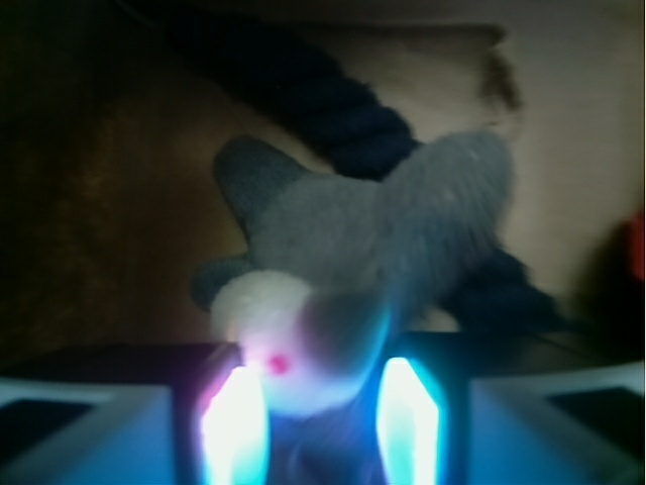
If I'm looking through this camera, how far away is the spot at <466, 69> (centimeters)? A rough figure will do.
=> Estimated at 8 cm.
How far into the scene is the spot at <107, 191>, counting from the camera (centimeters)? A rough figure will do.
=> That's 9 cm.
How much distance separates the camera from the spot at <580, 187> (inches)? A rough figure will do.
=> Around 3 in.
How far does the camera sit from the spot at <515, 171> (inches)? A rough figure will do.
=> The depth is 3 in.
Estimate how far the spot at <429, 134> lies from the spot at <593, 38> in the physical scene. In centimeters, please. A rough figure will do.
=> About 5 cm apart.
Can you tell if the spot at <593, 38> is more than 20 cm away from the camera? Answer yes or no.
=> No.
